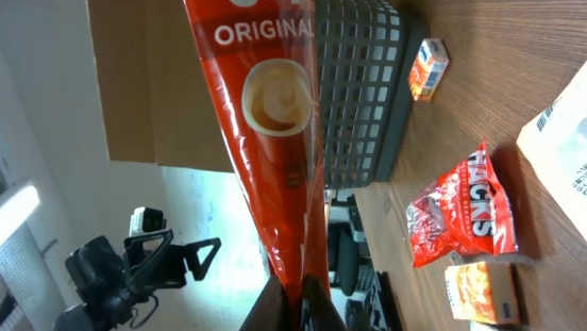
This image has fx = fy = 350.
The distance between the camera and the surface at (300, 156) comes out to 77 mm.
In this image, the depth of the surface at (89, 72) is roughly 2167 mm.
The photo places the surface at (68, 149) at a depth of 2354 mm.
